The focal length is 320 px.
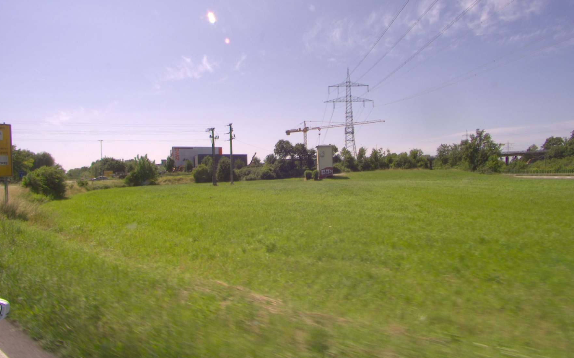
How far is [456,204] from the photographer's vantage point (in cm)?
2348

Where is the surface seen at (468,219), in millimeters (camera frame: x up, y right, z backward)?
(-1950, 9150, -15877)

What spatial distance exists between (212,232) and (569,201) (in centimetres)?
2570

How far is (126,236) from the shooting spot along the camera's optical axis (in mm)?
13997

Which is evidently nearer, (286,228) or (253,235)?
(253,235)

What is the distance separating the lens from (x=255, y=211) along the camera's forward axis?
845 inches

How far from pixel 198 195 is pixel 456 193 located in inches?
1148

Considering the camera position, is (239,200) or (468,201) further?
(239,200)

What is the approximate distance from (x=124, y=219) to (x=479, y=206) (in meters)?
23.1

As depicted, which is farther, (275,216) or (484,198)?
(484,198)

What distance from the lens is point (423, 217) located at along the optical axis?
16.8 metres

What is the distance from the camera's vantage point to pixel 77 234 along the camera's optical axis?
13.3 metres

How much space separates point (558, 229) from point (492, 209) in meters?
8.44

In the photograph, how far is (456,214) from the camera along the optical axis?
17.7 metres

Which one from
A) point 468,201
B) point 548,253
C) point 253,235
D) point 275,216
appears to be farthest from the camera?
point 468,201

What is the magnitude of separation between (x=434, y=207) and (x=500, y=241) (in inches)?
427

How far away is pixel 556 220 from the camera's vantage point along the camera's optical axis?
1543 centimetres

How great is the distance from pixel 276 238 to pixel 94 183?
76.5 metres

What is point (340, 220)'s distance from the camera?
55.7 feet

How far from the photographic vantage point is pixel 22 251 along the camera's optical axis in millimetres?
6597

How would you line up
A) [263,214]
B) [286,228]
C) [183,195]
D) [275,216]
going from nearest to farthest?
[286,228] < [275,216] < [263,214] < [183,195]

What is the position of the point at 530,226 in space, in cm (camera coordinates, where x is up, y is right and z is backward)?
(-207, 1096, -1419)

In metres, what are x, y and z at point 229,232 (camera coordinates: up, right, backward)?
(-2.38, -2.67, -14.72)
